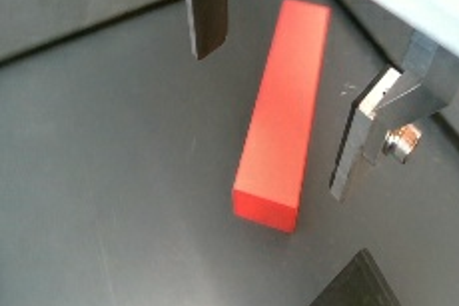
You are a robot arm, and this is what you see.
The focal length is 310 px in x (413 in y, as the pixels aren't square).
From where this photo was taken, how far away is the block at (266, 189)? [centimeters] 18.8 cm
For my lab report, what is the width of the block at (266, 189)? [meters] 0.040 m
